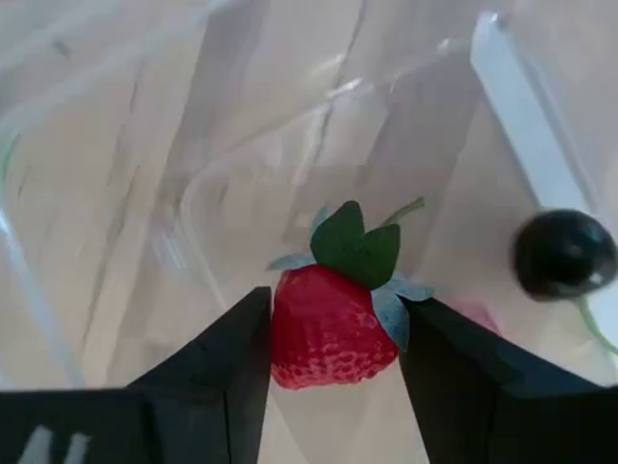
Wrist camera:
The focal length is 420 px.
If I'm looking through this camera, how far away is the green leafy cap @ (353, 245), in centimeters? 10.3
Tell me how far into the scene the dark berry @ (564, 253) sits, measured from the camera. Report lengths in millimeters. 122
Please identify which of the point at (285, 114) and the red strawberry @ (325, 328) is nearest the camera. red strawberry @ (325, 328)
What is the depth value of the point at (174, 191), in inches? 5.6
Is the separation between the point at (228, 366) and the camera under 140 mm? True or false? True.
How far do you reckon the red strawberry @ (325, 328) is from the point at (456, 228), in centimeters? 6.5
